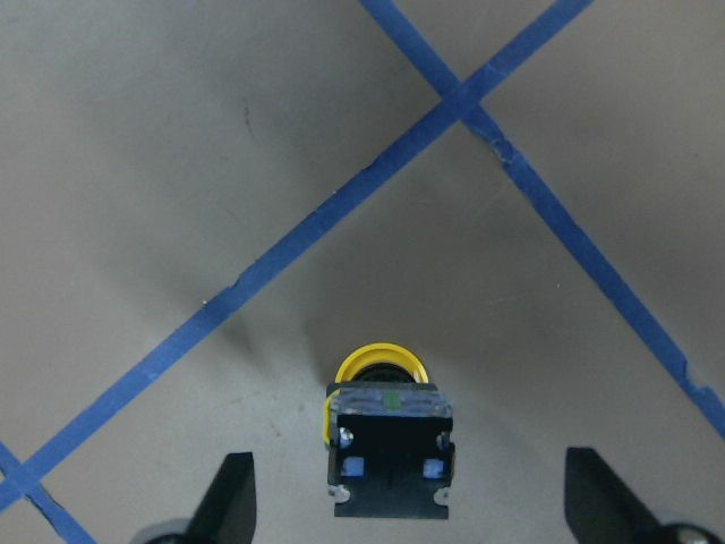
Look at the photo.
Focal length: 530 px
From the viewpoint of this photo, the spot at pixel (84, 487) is 21.8 centimeters away.
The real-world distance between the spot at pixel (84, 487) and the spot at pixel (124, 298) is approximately 8.1 centimeters.
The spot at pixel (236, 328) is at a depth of 21.4 centimeters.
